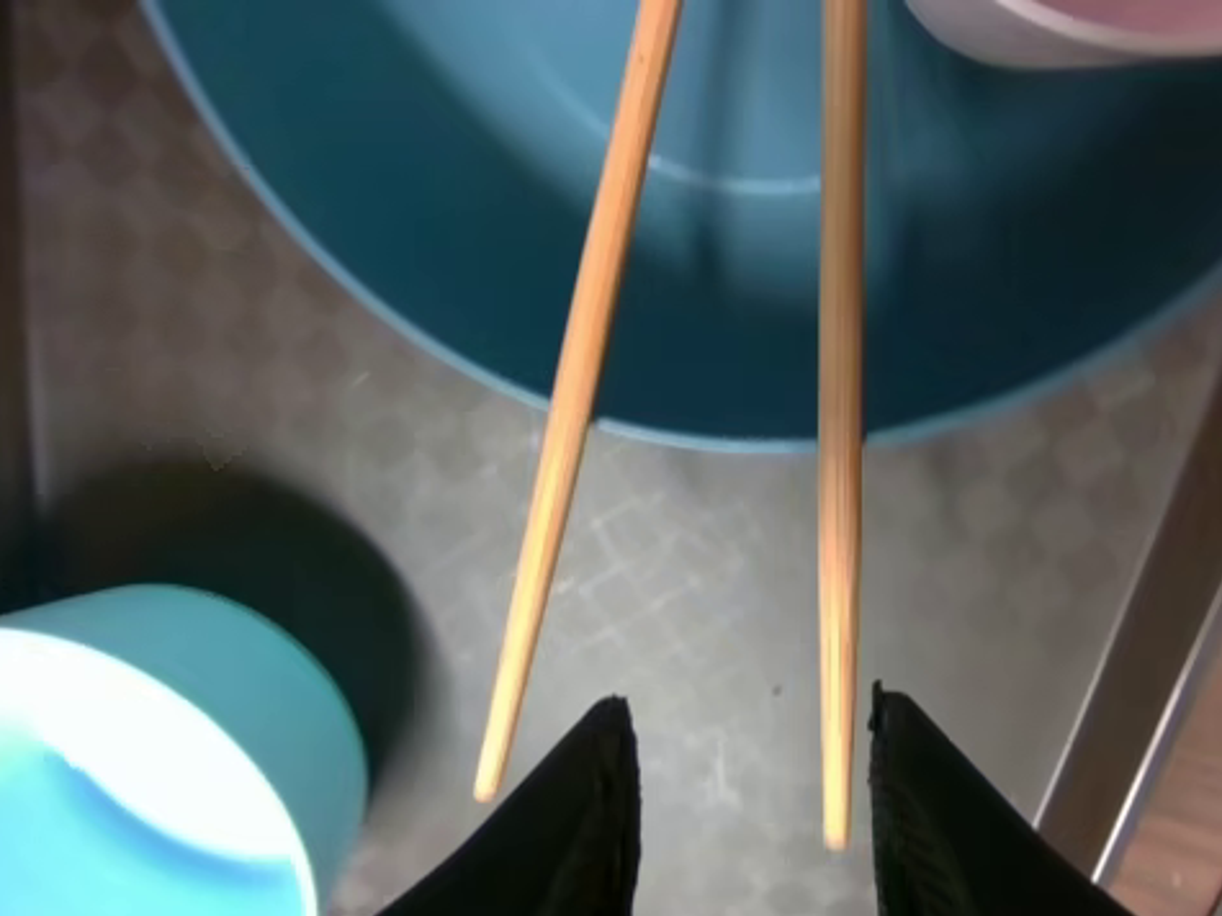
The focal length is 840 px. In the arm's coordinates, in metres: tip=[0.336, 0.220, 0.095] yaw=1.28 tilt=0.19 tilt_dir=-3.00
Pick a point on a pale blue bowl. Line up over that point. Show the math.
Pale blue bowl: pixel (1084, 191)
Spot straight below the gripper: (773, 497)
Gap right in the picture ~ 0.058 m
Gap up in the picture ~ 0.067 m
Picture right, in the arm's axes = (cos(yaw), sin(yaw)) = (cos(1.28), sin(1.28)) = (0.287, 0.958)
Picture up, in the arm's axes = (-sin(yaw), cos(yaw)) = (-0.958, 0.287)
Move = gap right * picture right + gap up * picture up = 0.058 * (0.287, 0.958) + 0.067 * (-0.958, 0.287) = (-0.048, 0.075) m
Target = tip + move = (0.336, 0.220) + (-0.048, 0.075) = (0.288, 0.295) m
Length of the move = sqrt((-0.048)**2 + 0.075**2) = 0.089 m
Lined up before moving (within 0.02 m)? 0.089 >= 0.02, so no
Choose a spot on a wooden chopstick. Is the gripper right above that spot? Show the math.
Wooden chopstick: pixel (585, 310)
Spot straight below the gripper: (773, 497)
Gap right in the picture ~ -0.029 m
Gap up in the picture ~ 0.047 m
Picture right, in the arm's axes = (cos(yaw), sin(yaw)) = (cos(1.28), sin(1.28)) = (0.287, 0.958)
Picture up, in the arm's axes = (-sin(yaw), cos(yaw)) = (-0.958, 0.287)
Move = gap right * picture right + gap up * picture up = -0.029 * (0.287, 0.958) + 0.047 * (-0.958, 0.287) = (-0.053, -0.014) m
Target = tip + move = (0.336, 0.220) + (-0.053, -0.014) = (0.283, 0.206) m
Length of the move = sqrt((-0.053)**2 + (-0.014)**2) = 0.055 m
Lined up (within 0.02 m)? 0.055 >= 0.02, so no
